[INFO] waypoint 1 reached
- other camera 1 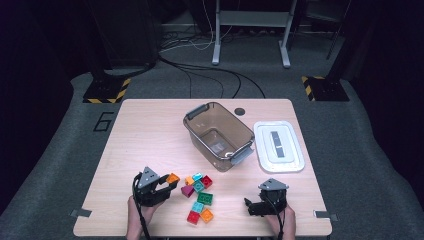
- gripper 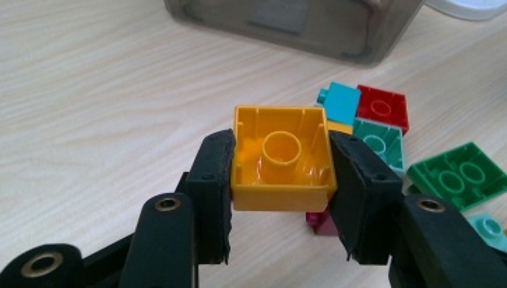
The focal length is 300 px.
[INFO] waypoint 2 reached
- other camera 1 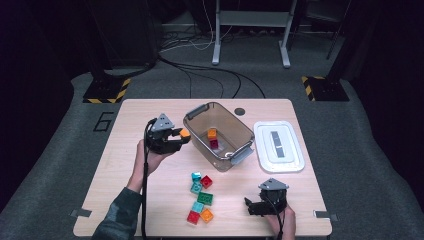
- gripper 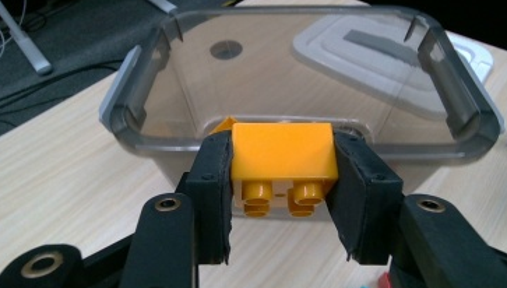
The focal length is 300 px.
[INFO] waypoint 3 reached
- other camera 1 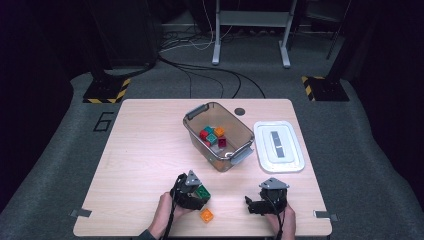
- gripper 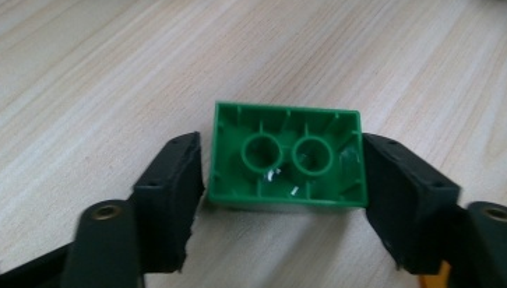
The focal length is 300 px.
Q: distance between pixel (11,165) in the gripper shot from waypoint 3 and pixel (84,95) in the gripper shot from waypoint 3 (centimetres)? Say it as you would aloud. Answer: Four centimetres.
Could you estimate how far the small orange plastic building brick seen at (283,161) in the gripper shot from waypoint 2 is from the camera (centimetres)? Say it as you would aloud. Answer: Nine centimetres.
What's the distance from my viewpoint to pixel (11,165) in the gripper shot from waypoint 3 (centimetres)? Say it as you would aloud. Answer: Eleven centimetres.
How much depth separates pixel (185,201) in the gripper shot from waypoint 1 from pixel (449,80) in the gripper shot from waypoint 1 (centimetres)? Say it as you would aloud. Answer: Eighteen centimetres.
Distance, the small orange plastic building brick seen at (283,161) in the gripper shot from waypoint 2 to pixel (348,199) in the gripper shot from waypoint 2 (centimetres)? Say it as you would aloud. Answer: Two centimetres.
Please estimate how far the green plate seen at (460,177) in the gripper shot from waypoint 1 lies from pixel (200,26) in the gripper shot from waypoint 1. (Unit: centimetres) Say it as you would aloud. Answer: Twenty-two centimetres.
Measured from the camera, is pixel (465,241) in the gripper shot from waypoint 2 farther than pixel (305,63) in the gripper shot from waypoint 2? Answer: Nope.
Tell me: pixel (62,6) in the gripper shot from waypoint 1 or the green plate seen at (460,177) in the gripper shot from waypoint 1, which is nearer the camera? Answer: The green plate seen at (460,177) in the gripper shot from waypoint 1.
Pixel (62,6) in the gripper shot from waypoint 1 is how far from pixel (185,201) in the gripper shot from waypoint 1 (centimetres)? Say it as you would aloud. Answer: Twenty-eight centimetres.
